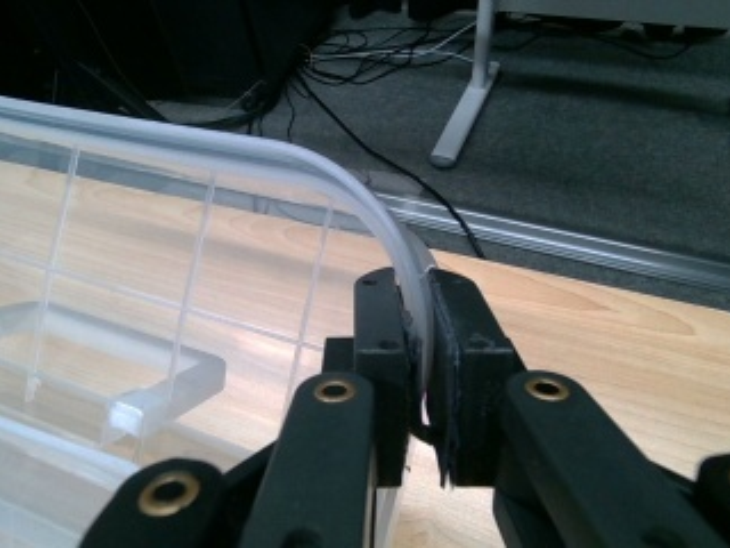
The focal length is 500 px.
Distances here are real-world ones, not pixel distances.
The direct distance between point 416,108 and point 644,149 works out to 0.66 meters.
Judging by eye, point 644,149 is 1.34 meters from the camera.
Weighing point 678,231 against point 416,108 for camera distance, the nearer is point 678,231.
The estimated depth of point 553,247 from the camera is 1.17 meters.
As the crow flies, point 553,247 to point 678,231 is 0.30 meters.
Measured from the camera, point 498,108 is 1.50 meters away.
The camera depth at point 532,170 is 1.33 meters.
